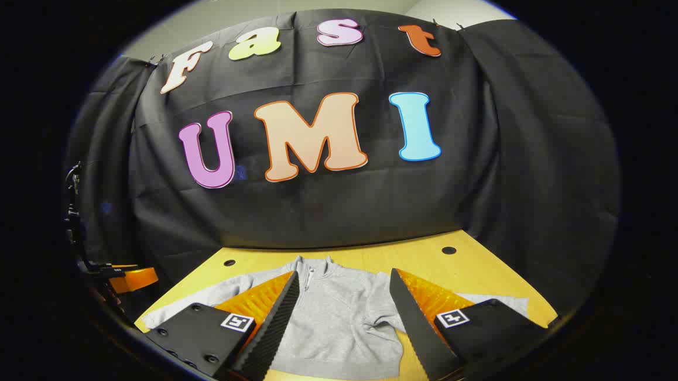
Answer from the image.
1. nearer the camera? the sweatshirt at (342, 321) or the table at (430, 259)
sweatshirt
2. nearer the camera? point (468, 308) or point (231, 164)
point (468, 308)
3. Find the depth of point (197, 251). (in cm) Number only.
62.5
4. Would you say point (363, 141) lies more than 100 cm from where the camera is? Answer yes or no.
No.
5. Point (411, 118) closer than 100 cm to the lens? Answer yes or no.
Yes.
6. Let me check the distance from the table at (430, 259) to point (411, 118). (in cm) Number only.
56.7
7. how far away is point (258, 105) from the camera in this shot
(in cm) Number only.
56.5
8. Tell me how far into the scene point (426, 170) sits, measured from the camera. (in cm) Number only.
64.0
